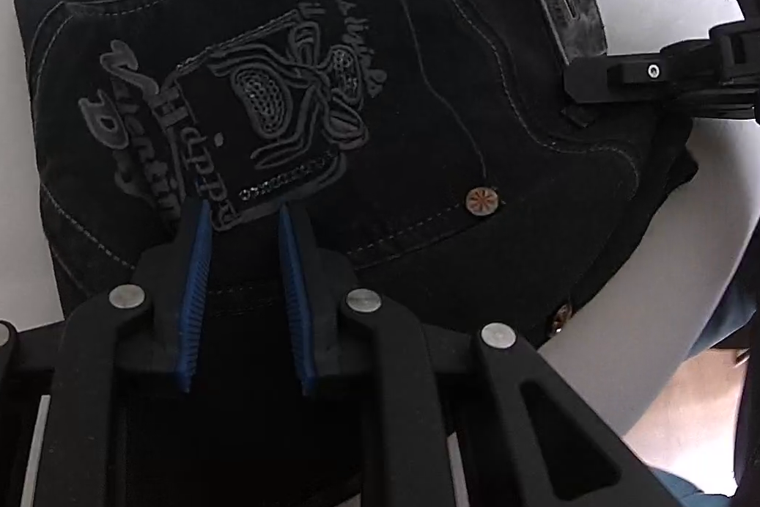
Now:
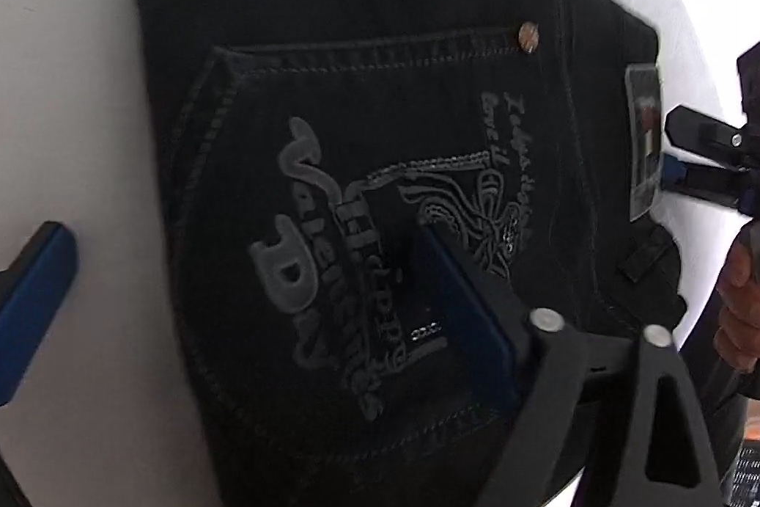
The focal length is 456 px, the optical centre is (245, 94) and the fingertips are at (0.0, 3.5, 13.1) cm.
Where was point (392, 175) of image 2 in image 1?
[201, 59]
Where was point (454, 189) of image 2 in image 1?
[265, 52]
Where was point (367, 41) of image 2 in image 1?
out of view
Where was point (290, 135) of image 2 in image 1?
[109, 49]
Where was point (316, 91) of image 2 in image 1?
[132, 25]
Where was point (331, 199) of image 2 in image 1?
[145, 92]
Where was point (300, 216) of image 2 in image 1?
[116, 99]
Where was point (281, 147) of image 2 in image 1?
[100, 55]
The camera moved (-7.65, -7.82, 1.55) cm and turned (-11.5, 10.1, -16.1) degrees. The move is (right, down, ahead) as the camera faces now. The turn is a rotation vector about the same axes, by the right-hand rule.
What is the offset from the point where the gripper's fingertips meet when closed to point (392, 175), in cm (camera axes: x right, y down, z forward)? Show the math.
Same point in image 1: (201, 59)
Lens distortion: small
Corrected for the turn = (201, 59) rotated by (11.5, -10.1, 16.1) degrees = (141, -61)
Disparity in x = 141 − 392 = -251 px
Pixels from centre = 141 − 245 = -104 px
Depth = (focal length × move right − pixels from centre × move ahead) / disparity = (456 × (-7.65) − (-104) × 1.55) / (-251) = (-3488.4 − (-161.2)) / (-251) = -3327.2 / (-251) = 13.3 cm
Right of the camera ≈ 4.5 cm
Down from the camera ≈ 2.5 cm
From the fingertips = (right, down, depth) − fingertips = (4.5, 2.5, 13.3) − (0.0, 3.5, 13.1) = (4.5, -1.0, 0.2) cm
Between the fingers? maybe
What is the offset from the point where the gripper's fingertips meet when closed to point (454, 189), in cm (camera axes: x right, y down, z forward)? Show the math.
Same point in image 1: (265, 52)
Lens distortion: noticeable, but triangulation still works here
Corrected for the turn = (265, 52) rotated by (11.5, -10.1, 16.1) degrees = (209, -47)
Disparity in x = 209 − 454 = -245 px
Pixels from centre = 209 − 245 = -36 px
Depth = (focal length × move right − pixels from centre × move ahead) / disparity = (456 × (-7.65) − (-36) × 1.55) / (-245) = (-3488.4 − (-55.8)) / (-245) = -3432.6 / (-245) = 14.0 cm
Right of the camera ≈ 7.1 cm
Down from the camera ≈ 3.2 cm
From the fingertips = (right, down, depth) − fingertips = (7.1, 3.2, 14.0) − (0.0, 3.5, 13.1) = (7.1, -0.3, 0.9) cm
Between the fingers? no
